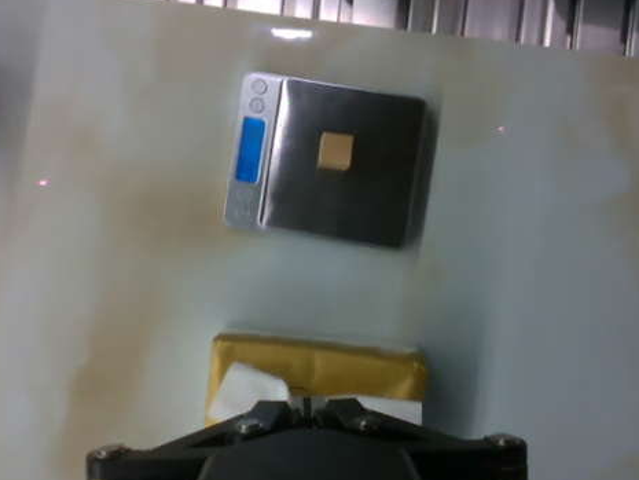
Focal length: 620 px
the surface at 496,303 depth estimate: 43 centimetres
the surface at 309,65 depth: 42 centimetres
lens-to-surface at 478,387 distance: 43 centimetres
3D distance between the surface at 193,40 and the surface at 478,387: 31 centimetres
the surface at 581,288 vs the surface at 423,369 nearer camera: the surface at 423,369
